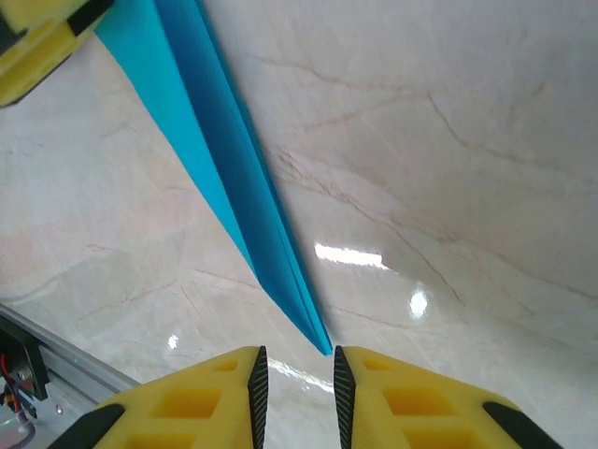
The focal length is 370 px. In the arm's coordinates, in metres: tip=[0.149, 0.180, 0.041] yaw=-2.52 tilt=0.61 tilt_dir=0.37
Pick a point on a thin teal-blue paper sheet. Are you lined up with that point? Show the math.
Thin teal-blue paper sheet: at (163, 42)
Spot straight below the gripper: (362, 301)
Offset right in the picture ≈ -0.081 m
Offset up in the picture ≈ 0.085 m
Picture right, in the arm's axes = (cos(yaw), sin(yaw)) = (cos(-2.52), sin(-2.52)) = (-0.813, -0.582)
Picture up, in the arm's axes = (-sin(yaw), cos(yaw)) = (0.582, -0.813)
Move = offset right * picture right + offset up * picture up = -0.081 * (-0.813, -0.582) + 0.085 * (0.582, -0.813) = (0.115, -0.022) m
New position = tip + move = (0.149, 0.180) + (0.115, -0.022) = (0.264, 0.158) m
Distance to move = sqrt(0.115^2 + (-0.022)^2) = 0.117 m
Lined up (within 0.02 m)? 0.117 >= 0.02, so no
